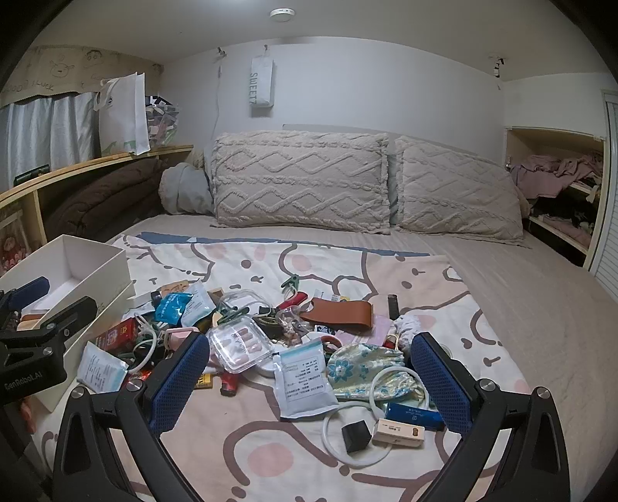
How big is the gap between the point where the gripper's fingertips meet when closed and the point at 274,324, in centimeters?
22.1

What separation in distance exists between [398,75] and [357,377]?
1.397 m

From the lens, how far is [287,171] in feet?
2.598

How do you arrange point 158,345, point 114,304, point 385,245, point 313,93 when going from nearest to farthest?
1. point 158,345
2. point 114,304
3. point 385,245
4. point 313,93

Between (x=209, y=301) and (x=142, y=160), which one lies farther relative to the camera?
(x=142, y=160)

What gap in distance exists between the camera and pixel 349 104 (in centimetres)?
103.4

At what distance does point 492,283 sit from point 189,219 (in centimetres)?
109.9

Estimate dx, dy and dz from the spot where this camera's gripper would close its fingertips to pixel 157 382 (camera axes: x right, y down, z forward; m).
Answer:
(-0.057, 0.006, -0.063)

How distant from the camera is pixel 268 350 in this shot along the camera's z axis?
29.4 cm

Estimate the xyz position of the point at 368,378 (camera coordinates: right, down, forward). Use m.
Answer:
(0.070, 0.136, 0.260)

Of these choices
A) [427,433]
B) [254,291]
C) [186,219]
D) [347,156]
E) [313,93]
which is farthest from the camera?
[313,93]

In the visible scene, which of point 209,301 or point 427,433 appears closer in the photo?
point 427,433

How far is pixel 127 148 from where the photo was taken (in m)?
0.680

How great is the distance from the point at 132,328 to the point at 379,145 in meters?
0.922

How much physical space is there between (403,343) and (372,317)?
0.061m

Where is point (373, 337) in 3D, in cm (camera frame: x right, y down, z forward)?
(8.8, 10.1, 31.8)

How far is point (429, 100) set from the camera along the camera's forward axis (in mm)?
961

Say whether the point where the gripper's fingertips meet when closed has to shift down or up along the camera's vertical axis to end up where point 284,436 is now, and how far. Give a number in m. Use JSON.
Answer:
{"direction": "down", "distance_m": 0.141}

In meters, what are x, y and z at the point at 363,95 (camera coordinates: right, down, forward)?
(0.275, -0.894, 1.003)

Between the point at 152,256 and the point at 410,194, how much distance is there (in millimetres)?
864

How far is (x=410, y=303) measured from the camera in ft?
1.423

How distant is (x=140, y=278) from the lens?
1.512 feet

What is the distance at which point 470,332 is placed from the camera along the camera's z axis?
0.325 meters

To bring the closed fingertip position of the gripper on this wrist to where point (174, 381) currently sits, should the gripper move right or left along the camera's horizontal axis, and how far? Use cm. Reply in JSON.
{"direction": "left", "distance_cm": 5.3}

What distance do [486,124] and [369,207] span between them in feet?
3.548

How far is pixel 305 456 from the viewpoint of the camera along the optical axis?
18.1 centimetres

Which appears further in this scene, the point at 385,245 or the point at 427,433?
the point at 385,245
